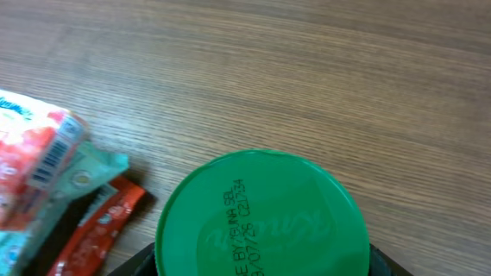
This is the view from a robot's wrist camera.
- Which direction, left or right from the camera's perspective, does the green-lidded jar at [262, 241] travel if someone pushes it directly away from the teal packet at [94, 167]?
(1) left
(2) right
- 2
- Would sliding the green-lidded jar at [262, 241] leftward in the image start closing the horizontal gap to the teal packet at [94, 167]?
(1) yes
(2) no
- 1
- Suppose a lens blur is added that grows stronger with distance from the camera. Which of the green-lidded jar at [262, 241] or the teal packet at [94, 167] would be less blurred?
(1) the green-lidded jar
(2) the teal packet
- 1
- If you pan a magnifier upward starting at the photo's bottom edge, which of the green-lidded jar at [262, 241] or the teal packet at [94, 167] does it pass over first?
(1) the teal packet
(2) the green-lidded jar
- 2
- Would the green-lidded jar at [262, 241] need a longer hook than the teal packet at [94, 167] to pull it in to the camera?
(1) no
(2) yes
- 1
